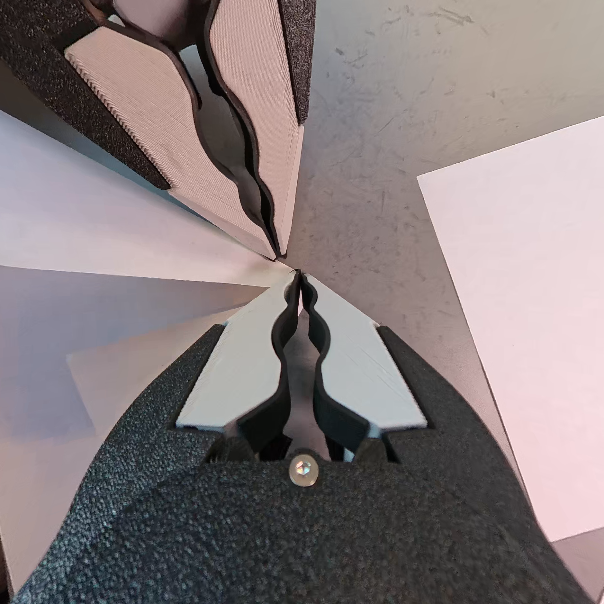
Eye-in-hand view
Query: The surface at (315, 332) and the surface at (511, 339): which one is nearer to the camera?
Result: Pretty sure it's the surface at (315, 332).
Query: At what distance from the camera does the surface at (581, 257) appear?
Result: Approximately 14.8 cm.
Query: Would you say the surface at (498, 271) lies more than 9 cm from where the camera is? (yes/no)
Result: Yes.
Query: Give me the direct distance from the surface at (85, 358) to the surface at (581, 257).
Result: Roughly 29.7 cm in a straight line.
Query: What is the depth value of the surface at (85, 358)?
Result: Maybe 15.6 cm.
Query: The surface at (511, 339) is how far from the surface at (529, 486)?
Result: Around 8.2 cm.
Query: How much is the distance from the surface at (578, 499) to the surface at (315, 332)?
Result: The distance is about 17.9 cm.
